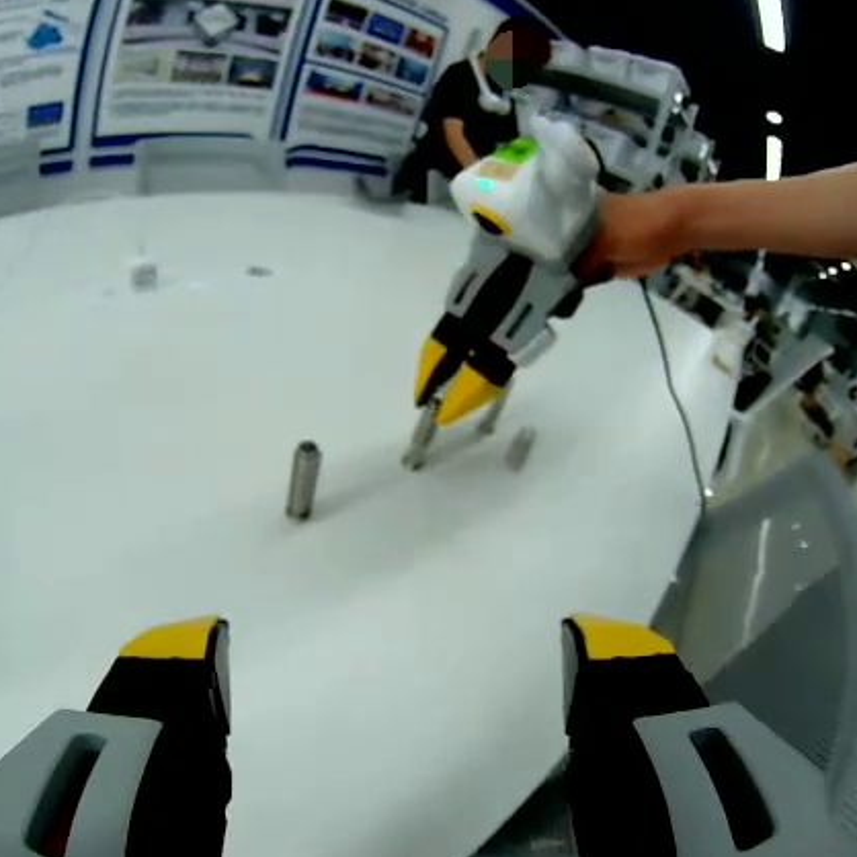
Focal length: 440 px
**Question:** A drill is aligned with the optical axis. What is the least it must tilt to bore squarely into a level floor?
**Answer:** 55 degrees

